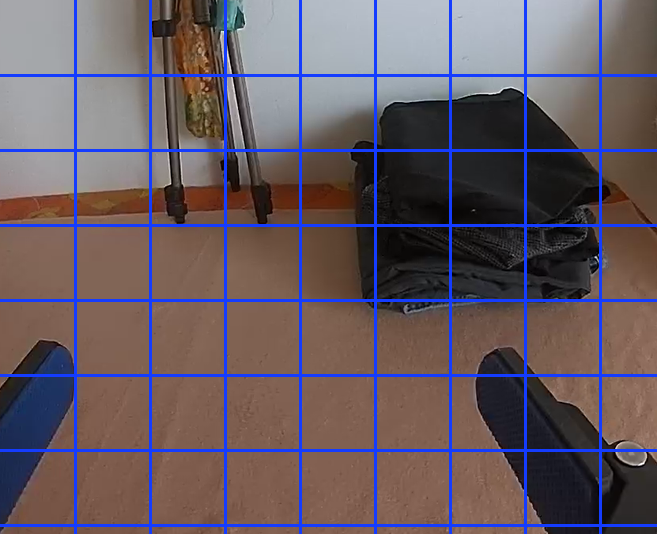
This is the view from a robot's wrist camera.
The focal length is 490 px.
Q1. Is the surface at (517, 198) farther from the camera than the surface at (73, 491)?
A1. yes

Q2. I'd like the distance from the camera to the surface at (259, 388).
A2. 38.7 centimetres

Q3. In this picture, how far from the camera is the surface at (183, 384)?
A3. 38.7 centimetres

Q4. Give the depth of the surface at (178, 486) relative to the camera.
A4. 30.9 centimetres

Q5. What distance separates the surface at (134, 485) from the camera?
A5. 30.4 centimetres

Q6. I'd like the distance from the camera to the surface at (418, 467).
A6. 32.4 centimetres

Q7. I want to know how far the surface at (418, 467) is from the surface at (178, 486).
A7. 16.6 centimetres

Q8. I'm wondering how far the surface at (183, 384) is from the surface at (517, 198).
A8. 31.2 centimetres

